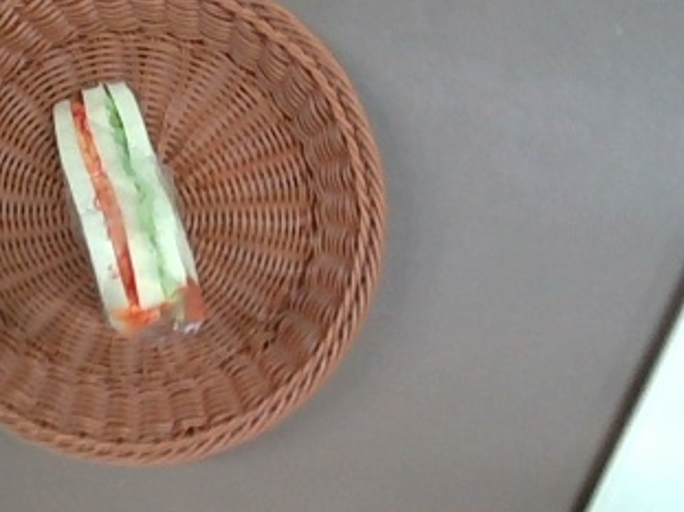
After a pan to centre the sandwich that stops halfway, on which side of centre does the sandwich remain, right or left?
left
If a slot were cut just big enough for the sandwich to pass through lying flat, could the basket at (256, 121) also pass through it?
no
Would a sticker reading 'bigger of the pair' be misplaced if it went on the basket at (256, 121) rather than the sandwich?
no
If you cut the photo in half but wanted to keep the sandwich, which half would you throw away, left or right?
right
